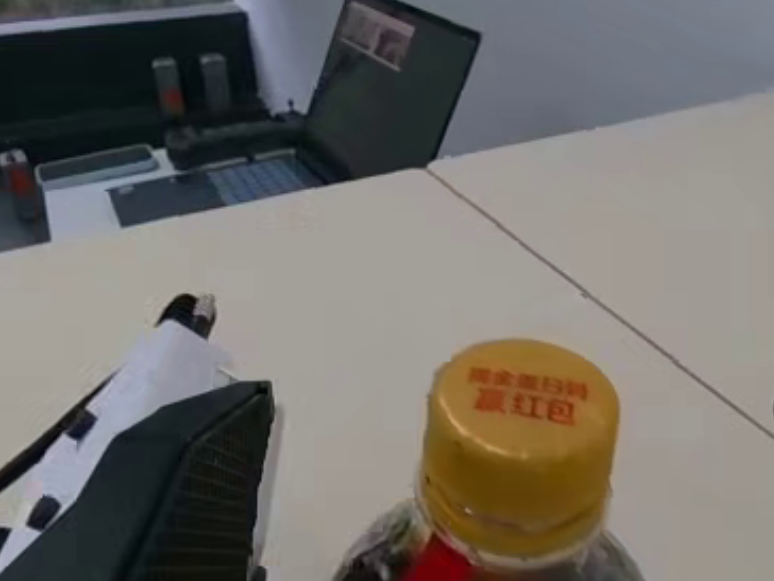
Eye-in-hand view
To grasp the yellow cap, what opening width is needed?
~2.5 centimetres
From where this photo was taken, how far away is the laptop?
~91.3 centimetres
